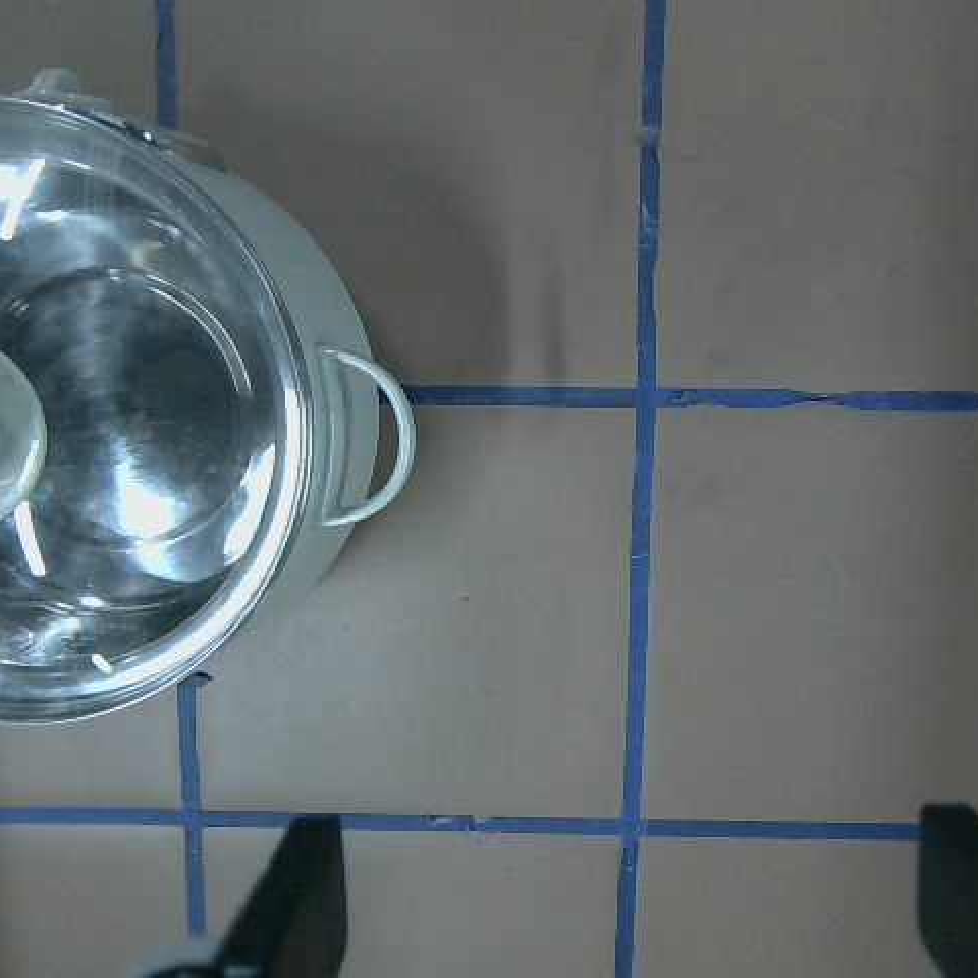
How far am I from the lid at (58, 243), measured at the fingertips? Tell me briefly.

About 38.4 centimetres from the lid at (58, 243).

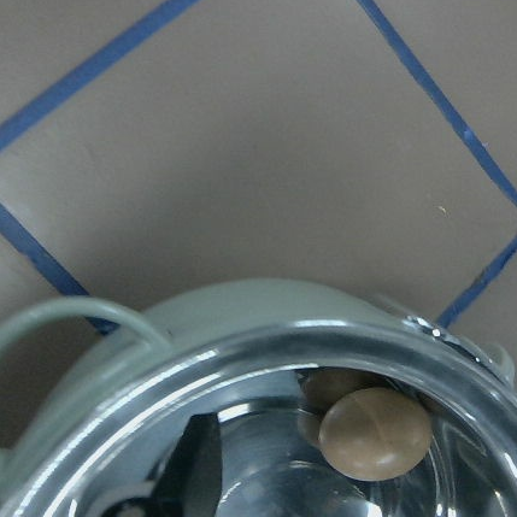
How far am I from the brown egg at (376, 429), measured at the fingertips? Tell me briefly.

About 11.4 centimetres from the brown egg at (376, 429).

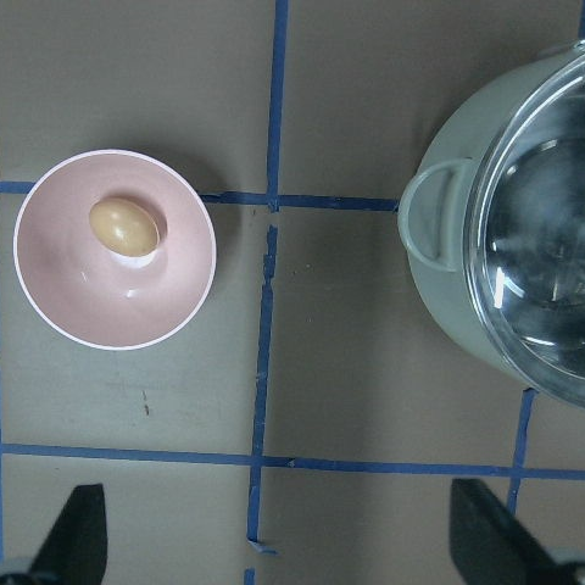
How far am I from the egg, measured at the fingertips? Tell me briefly.

About 31.8 centimetres from the egg.

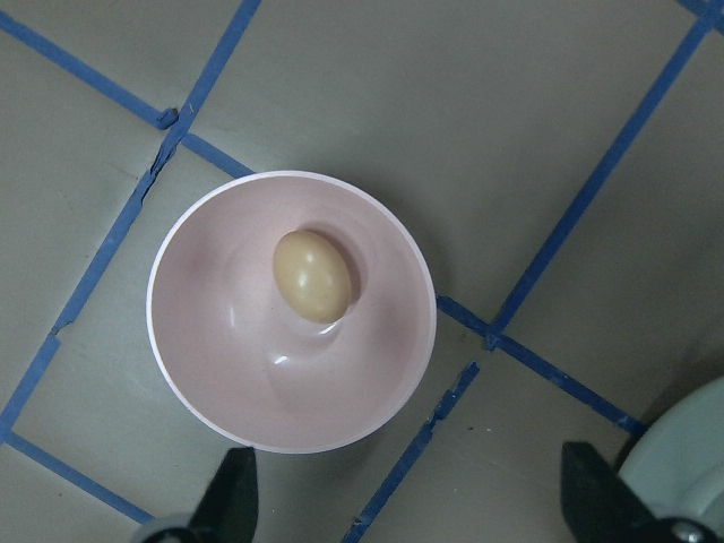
How far am I from the egg, measured at the fingertips? Tell me briefly.

About 15.6 centimetres from the egg.

